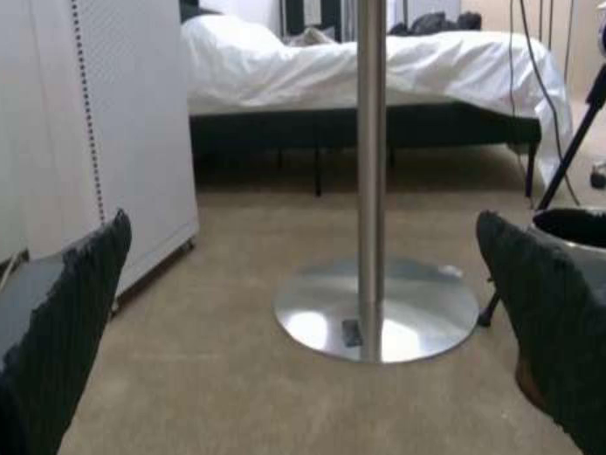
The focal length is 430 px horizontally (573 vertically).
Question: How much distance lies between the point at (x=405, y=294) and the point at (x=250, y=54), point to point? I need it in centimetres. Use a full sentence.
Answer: A string stretched from the point at (x=405, y=294) to the point at (x=250, y=54) would measure 128.4 cm.

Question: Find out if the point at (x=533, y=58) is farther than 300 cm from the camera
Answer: No

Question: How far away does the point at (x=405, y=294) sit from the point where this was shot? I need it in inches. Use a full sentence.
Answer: Looking through the camera, the point at (x=405, y=294) is about 47.8 in away.

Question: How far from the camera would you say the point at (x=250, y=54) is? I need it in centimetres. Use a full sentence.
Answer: From the viewpoint of this photo, the point at (x=250, y=54) is 207.9 cm away.

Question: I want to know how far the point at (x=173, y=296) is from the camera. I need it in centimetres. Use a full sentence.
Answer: Measured from the camera, the point at (x=173, y=296) is 131.6 cm away.

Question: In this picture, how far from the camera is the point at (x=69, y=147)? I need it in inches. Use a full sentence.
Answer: The z-distance from the camera to the point at (x=69, y=147) is 42.5 in.

